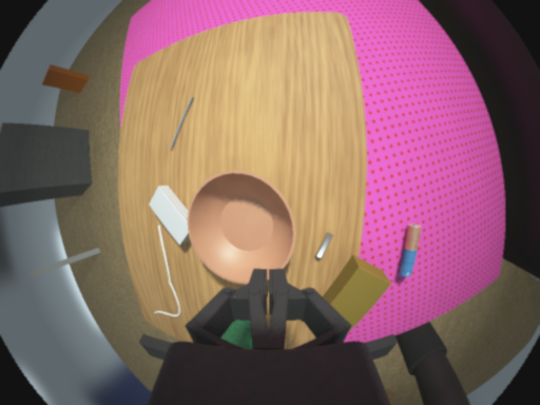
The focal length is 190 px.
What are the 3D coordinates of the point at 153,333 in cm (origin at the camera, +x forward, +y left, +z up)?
(138.4, 125.8, -141.7)

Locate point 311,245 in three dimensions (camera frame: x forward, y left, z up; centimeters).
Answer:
(21.5, -5.0, -5.1)

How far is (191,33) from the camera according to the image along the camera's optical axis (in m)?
0.22

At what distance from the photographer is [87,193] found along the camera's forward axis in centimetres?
139.8

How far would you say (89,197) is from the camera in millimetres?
1388

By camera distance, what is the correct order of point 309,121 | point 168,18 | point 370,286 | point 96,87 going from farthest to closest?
point 96,87 > point 168,18 > point 309,121 > point 370,286

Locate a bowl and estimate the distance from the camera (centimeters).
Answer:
(240, 225), 22.8 centimeters

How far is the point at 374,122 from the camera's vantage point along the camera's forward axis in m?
0.18

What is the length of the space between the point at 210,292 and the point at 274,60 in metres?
0.35

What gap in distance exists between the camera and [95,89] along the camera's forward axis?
1.26m

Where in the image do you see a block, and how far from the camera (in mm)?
(357, 289), 172 mm

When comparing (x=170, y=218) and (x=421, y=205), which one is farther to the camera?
(x=170, y=218)

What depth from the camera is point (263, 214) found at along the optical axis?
22.0 cm

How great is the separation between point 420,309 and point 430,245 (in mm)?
111

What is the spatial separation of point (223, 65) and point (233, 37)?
5.8 cm

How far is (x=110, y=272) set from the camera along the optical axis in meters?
1.43

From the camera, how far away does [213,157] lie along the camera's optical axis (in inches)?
9.09

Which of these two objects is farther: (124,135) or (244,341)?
(124,135)

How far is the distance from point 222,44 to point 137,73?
209 mm

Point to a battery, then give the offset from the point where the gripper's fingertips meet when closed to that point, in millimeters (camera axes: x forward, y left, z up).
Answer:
(410, 249), offset (53, -169, -3)
